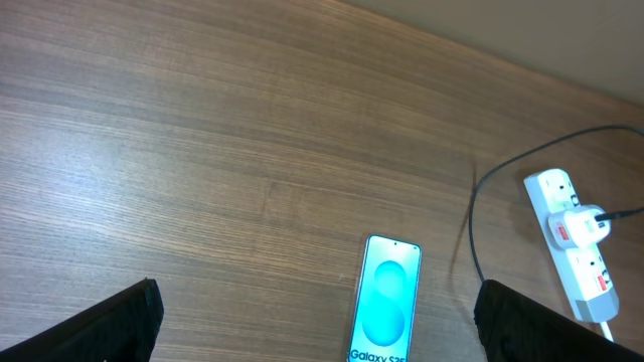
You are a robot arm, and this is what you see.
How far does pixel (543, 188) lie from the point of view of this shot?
Pixel (543, 188) is at a depth of 45.1 centimetres.
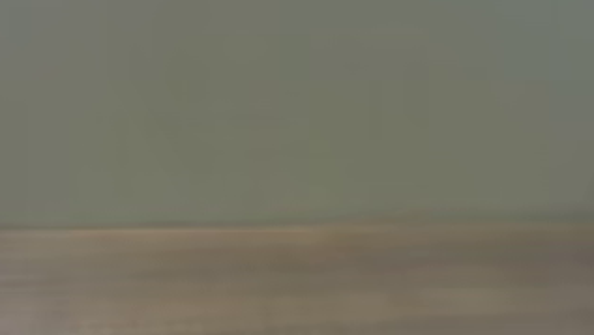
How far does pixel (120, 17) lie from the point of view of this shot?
Pixel (120, 17) is at a depth of 58.4 centimetres.
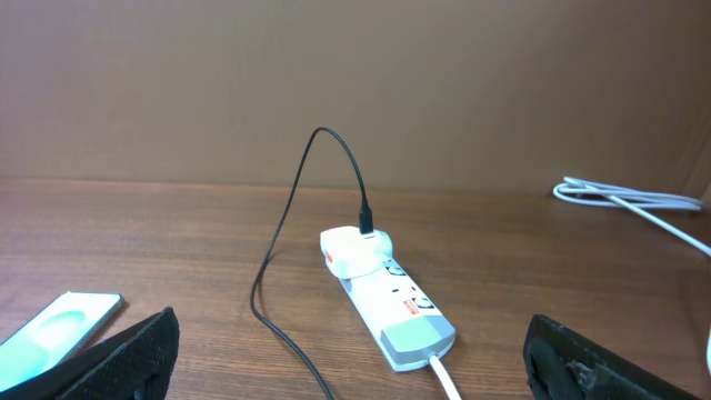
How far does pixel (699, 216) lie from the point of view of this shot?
Pixel (699, 216) is at a depth of 56.5 centimetres.
